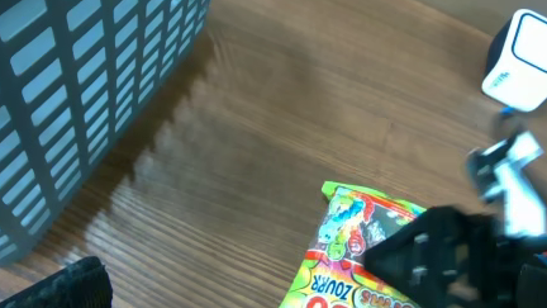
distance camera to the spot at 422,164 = 48.6 cm.
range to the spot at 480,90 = 57.8 cm.
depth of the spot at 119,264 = 36.8 cm.
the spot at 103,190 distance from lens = 39.8 cm.
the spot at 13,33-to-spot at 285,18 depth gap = 38.7 cm.
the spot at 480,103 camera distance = 56.3 cm.
